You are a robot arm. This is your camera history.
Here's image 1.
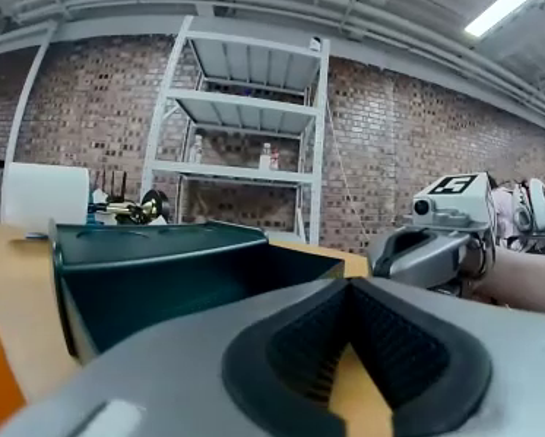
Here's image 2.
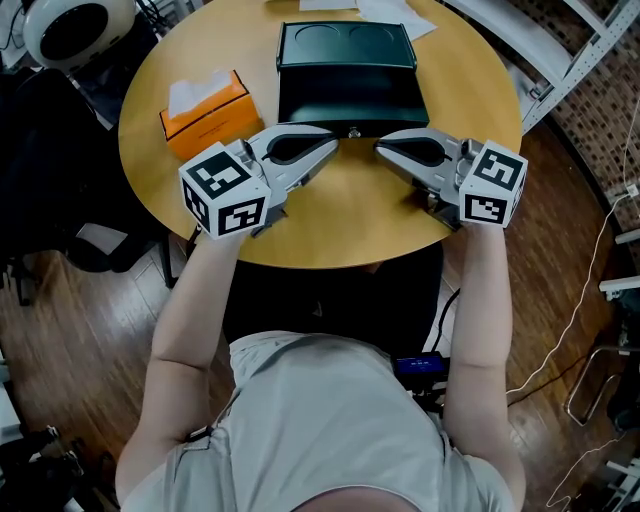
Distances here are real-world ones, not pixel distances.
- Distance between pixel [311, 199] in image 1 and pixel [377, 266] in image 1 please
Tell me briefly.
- Just about 1.09 meters.
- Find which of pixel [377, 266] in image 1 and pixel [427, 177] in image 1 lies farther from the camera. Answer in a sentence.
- It would be pixel [427, 177] in image 1.
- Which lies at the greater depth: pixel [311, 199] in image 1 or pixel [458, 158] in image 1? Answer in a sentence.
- It's pixel [458, 158] in image 1.
